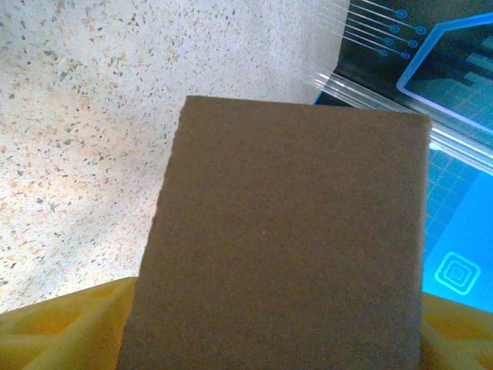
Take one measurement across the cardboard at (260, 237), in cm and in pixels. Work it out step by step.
Real size ≈ 5.3 cm
Edges: (150, 232), (421, 245)
Size in pixels = sqrt((421 - 150)^2 + (245 - 232)^2) = 271 px
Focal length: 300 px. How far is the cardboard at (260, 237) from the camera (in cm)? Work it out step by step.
Depth = focal length * real size / size in pixels = 300 * 5.3 / 271 = 5.9 cm
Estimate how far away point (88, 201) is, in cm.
19.3
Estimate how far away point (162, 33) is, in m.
0.171
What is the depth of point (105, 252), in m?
0.245
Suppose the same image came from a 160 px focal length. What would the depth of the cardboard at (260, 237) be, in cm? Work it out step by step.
Depth = focal length * real size / size in pixels = 160 * 5.3 / 271 = 3.1 cm
